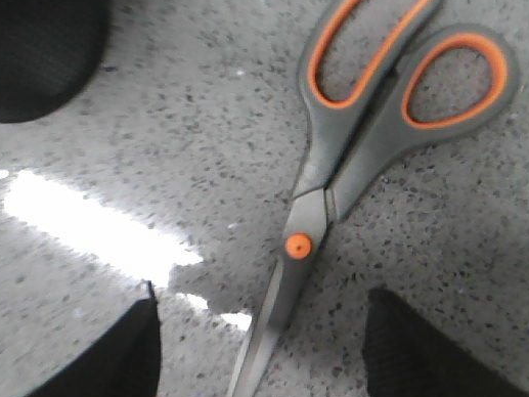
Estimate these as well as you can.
Operator: At what distance from the camera does the scissors at pixel 355,134 appear?
Robot: 19.5 centimetres
Operator: How does the arm need to move the fingertips, in the gripper frame, to reach the bin at pixel 17,43?
Robot: Left 8.2 centimetres, up 5.9 centimetres and forward 7.7 centimetres
Operator: how much left or right till im lined up with the scissors at pixel 355,134
Robot: Right 3.5 centimetres
Operator: Up or down in my own frame, to aim at the scissors at pixel 355,134?
Robot: Up
